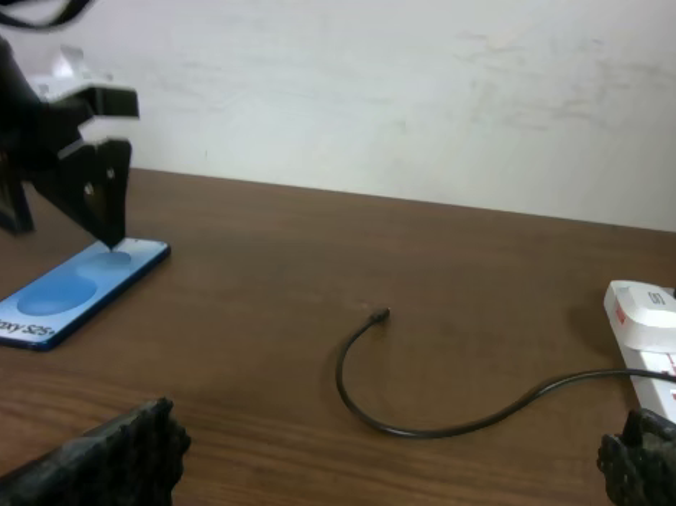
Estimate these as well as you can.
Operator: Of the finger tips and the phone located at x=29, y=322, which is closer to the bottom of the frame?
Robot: The finger tips
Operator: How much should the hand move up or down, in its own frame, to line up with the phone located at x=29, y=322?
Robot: Down: 11.9 cm
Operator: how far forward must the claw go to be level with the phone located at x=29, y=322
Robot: 22.4 cm
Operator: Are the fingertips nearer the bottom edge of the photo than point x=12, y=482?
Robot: No
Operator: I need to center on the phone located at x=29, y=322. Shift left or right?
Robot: Left
